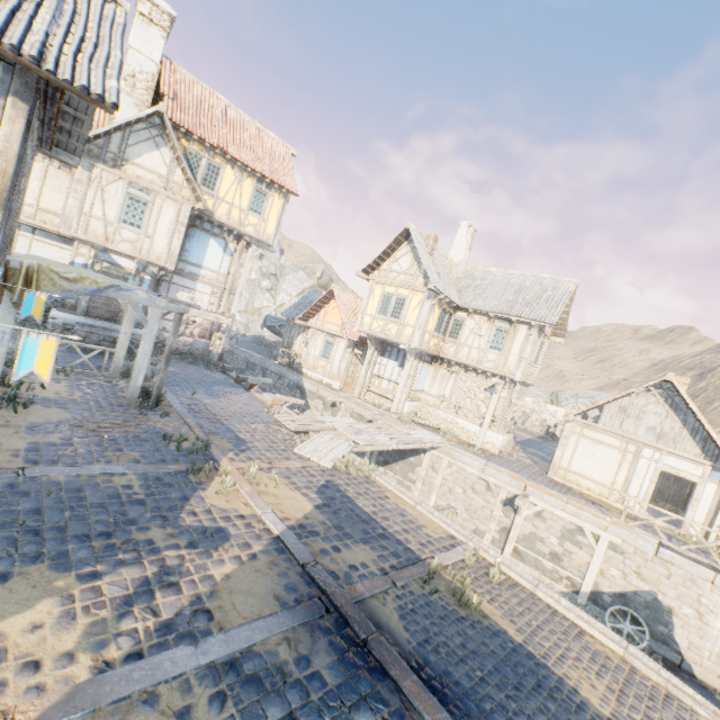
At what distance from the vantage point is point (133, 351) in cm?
1472

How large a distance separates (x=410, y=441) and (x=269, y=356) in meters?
17.7

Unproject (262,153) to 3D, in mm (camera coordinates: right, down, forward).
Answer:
(-5136, -10895, 19000)

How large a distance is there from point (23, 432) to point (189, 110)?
616 inches

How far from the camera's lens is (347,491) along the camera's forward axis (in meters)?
8.75

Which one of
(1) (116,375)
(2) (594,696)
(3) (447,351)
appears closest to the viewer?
(2) (594,696)

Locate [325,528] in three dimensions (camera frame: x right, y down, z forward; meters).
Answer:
(-0.65, 3.20, 6.85)

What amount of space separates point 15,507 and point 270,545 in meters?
3.54

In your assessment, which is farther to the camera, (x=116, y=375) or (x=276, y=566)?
(x=116, y=375)

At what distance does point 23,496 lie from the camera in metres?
5.19

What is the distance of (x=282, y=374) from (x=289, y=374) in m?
0.62

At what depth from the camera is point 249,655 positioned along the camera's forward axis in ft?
12.8

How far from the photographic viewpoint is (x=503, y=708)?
4281 mm

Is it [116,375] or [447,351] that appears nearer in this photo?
[116,375]

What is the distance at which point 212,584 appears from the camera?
15.4 ft

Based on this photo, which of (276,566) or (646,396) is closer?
(276,566)

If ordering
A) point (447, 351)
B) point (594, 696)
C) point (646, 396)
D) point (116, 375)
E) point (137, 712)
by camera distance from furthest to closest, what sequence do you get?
1. point (447, 351)
2. point (646, 396)
3. point (116, 375)
4. point (594, 696)
5. point (137, 712)

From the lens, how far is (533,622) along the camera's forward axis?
605 cm

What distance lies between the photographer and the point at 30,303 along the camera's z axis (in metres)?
5.93

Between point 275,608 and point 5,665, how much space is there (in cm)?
256

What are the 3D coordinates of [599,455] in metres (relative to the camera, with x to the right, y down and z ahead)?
(10.85, 4.32, 16.34)

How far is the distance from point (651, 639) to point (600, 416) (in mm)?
8130

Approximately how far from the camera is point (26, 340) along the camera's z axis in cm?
347
